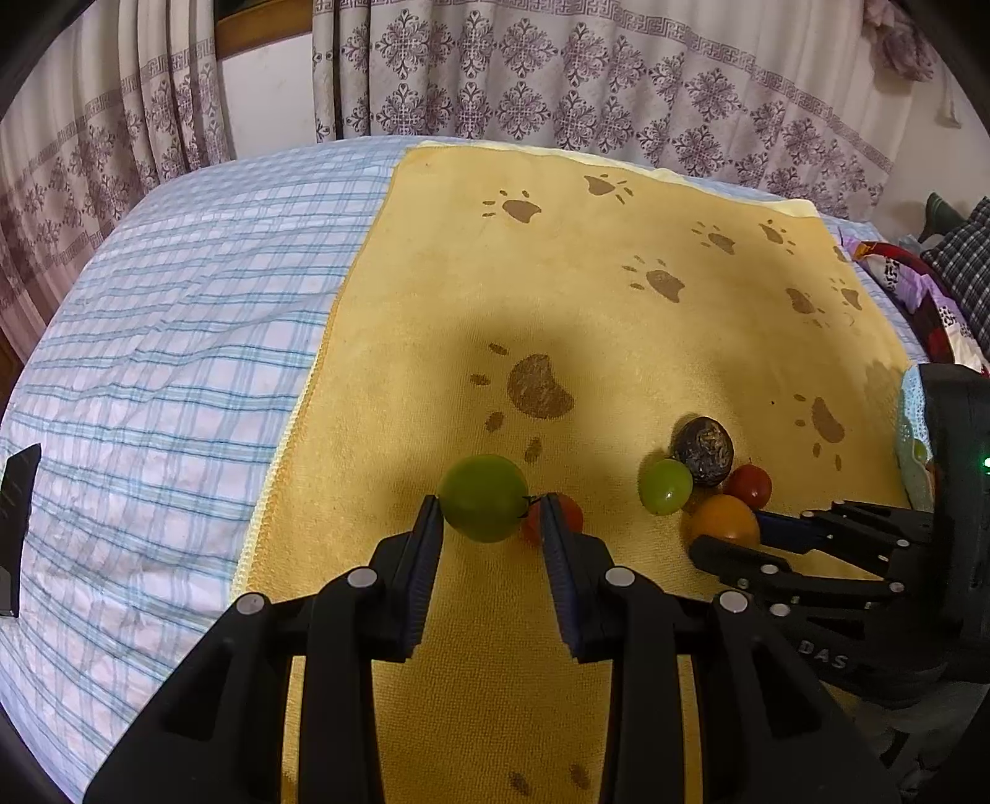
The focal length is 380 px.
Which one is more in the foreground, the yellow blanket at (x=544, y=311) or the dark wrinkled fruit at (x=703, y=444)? the dark wrinkled fruit
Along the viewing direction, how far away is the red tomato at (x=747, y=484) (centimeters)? around 17.8 centimeters
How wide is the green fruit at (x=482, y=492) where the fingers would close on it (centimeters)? around 2.8 centimeters
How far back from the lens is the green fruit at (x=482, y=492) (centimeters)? around 11.4 centimeters
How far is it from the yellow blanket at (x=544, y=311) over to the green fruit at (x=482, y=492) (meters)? around 0.171 meters
